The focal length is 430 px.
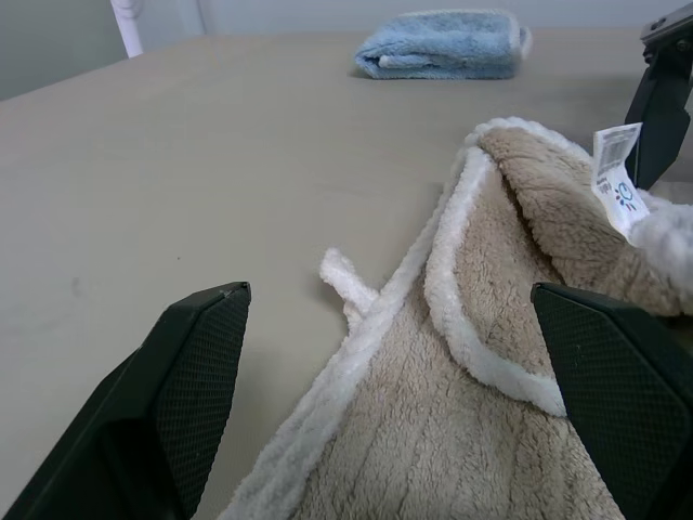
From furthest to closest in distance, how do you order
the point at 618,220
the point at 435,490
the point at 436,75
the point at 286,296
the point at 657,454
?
the point at 436,75 → the point at 286,296 → the point at 618,220 → the point at 435,490 → the point at 657,454

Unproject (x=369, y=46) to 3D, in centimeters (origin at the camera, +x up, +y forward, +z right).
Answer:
(22.3, 43.5, 2.2)

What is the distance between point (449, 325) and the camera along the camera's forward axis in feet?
0.459

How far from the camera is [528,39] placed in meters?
0.422

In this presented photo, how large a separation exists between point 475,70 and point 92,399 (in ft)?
1.454

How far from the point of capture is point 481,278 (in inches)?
5.96

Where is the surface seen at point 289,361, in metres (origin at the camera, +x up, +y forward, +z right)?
(-0.035, 0.153, -0.021)

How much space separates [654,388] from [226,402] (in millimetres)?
74

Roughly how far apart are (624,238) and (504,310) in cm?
4.9

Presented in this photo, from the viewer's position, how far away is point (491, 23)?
428 millimetres

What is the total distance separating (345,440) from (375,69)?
1.350 feet

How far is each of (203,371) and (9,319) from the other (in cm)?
17.5

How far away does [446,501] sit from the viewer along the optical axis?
108 millimetres

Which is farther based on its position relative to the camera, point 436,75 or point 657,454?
point 436,75

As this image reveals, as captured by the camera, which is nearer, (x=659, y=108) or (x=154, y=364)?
(x=154, y=364)

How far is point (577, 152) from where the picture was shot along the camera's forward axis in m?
0.178

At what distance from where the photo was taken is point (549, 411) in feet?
0.396

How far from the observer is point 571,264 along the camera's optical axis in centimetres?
15.6

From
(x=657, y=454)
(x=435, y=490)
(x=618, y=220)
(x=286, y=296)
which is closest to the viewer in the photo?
(x=657, y=454)

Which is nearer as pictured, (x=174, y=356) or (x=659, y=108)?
(x=174, y=356)

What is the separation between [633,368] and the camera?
0.219 ft

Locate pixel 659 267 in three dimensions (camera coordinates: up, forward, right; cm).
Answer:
(-0.1, 13.0, 9.5)

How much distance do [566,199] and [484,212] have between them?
1.19 inches
